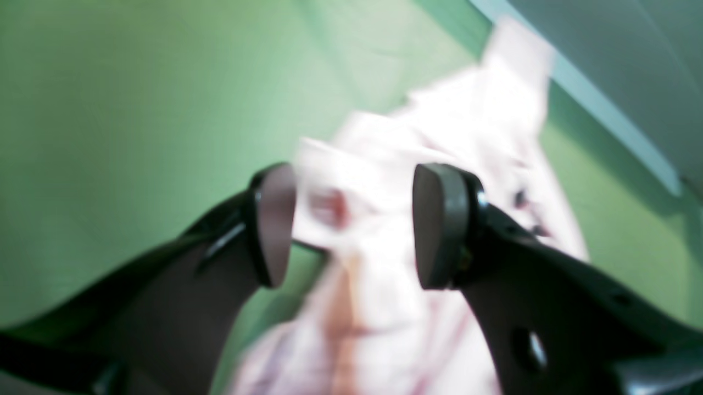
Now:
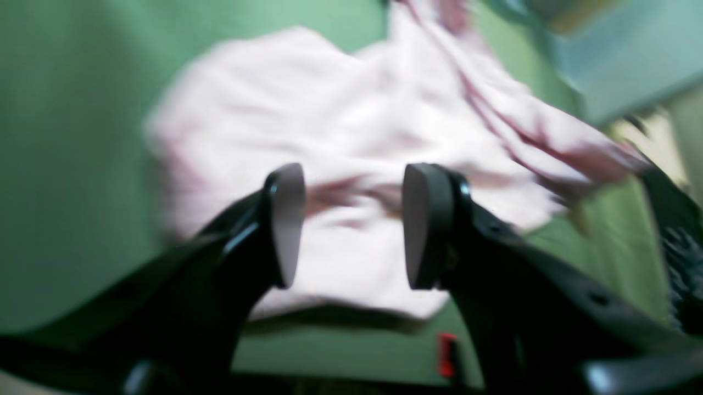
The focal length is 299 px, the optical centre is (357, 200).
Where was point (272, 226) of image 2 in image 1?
on the gripper
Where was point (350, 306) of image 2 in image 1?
out of view
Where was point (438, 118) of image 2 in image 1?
out of view
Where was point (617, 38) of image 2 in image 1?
out of view
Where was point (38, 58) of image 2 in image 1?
out of view
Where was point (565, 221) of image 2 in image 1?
out of view
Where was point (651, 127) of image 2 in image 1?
out of view
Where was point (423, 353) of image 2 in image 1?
out of view
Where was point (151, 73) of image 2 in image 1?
out of view
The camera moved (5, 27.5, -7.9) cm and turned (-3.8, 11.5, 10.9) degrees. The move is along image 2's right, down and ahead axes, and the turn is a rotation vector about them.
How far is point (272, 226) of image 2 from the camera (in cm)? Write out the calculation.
Match in image 1: it moves with the camera, so can't triangulate
Depth: about 8.8 cm
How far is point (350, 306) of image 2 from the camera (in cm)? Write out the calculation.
Match in image 1: out of view, so can't triangulate
Depth: about 21.9 cm
